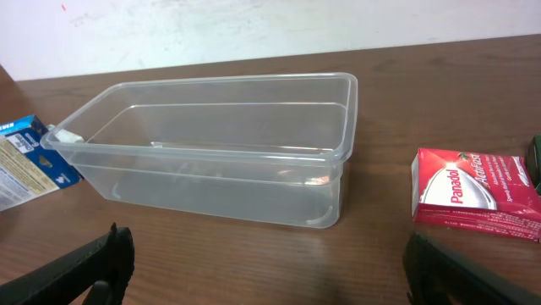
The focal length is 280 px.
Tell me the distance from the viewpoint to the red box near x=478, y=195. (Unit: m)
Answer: 0.216 metres
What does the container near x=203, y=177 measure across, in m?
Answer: 0.147 metres
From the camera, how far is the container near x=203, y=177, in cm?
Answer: 23.5 centimetres
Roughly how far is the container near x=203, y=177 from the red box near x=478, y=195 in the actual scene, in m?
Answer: 0.224 metres
